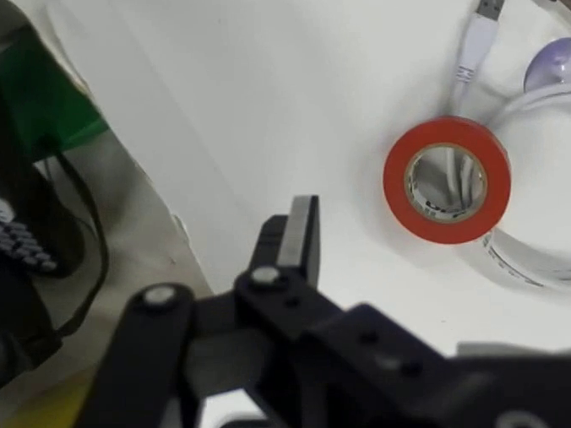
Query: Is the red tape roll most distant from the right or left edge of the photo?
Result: left
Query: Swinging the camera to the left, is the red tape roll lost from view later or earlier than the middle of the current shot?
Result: earlier
